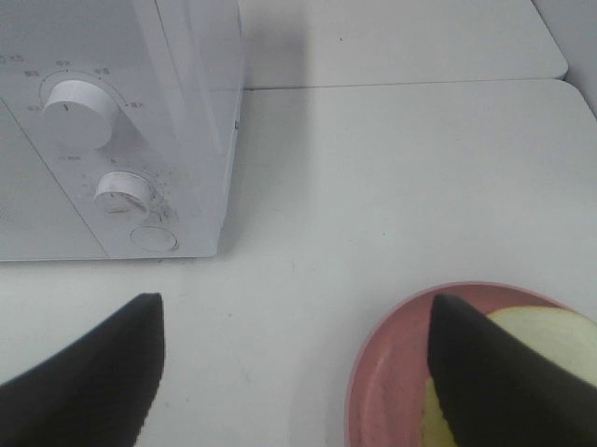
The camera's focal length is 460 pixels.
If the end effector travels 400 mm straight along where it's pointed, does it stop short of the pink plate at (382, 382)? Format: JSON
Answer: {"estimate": false}
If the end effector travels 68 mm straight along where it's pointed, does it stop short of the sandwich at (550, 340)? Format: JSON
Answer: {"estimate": true}
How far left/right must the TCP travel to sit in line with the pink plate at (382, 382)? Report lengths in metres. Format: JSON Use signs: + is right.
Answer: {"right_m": 0.064}
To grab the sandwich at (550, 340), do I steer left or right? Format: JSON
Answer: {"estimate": "right"}
